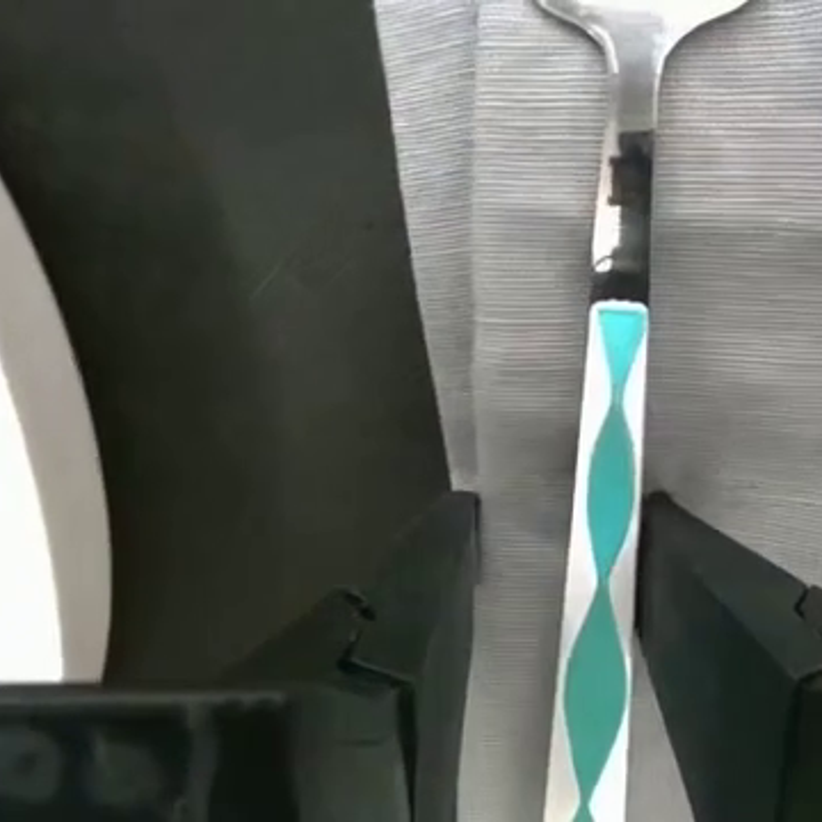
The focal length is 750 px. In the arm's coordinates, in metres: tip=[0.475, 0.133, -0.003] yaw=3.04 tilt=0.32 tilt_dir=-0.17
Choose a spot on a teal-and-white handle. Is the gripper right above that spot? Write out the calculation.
Teal-and-white handle: at (608, 571)
Going straight down, the gripper lands at: (564, 532)
Offset right in the image ≈ 0.008 m
Offset up in the image ≈ 0.001 m
Image right, in the arm's axes = (cos(yaw), sin(yaw)) = (cos(3.04), sin(3.04)) = (-0.995, 0.101)
Image up, in the arm's axes = (-sin(yaw), cos(yaw)) = (-0.101, -0.995)
Move = offset right · image right + offset up · image up = 0.008 · (-0.995, 0.101) + 0.001 · (-0.101, -0.995) = (-0.008, 0.000) m
Goal = tip + move = (0.475, 0.133) + (-0.008, 0.000) = (0.467, 0.133) m
Distance to move = √((-0.008)² + 0.000²) = 0.008 m
Lined up (within 0.02 m)? 0.008 < 0.02, so yes
